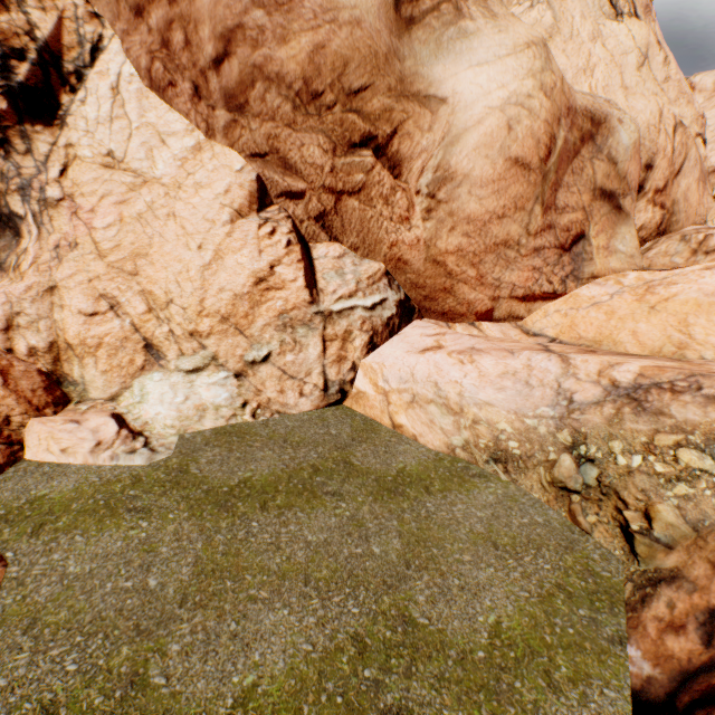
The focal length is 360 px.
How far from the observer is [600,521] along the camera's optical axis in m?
5.92

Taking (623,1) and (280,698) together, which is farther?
(623,1)

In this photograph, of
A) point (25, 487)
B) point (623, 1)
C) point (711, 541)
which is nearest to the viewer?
point (711, 541)

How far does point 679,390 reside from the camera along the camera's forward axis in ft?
17.6

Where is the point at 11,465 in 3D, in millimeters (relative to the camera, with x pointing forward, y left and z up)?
(5922, 5728, -1786)

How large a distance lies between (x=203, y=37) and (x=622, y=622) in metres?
14.1

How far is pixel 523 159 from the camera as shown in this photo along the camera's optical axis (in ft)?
29.1

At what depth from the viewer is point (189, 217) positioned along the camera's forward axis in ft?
29.6

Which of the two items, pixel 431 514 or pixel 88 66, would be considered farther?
pixel 88 66

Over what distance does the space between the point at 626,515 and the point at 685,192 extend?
13876 millimetres

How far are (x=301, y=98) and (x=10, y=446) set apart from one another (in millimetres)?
9614

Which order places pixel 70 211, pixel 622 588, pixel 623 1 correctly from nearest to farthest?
pixel 622 588, pixel 70 211, pixel 623 1

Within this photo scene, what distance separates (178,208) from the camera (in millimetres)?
9148

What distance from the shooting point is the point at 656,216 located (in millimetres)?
12703

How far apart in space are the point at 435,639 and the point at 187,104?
499 inches

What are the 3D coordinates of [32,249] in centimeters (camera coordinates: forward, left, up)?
(847, 769, 255)

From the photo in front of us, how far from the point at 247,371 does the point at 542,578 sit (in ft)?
22.3

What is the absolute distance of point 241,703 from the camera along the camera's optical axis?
3559 millimetres

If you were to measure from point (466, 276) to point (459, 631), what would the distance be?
8.39 meters

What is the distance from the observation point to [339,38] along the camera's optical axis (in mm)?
8664

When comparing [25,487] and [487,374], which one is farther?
[487,374]

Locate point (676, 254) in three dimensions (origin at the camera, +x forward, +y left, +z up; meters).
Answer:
(11.02, -9.83, 3.19)

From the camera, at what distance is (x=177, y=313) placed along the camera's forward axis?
325 inches
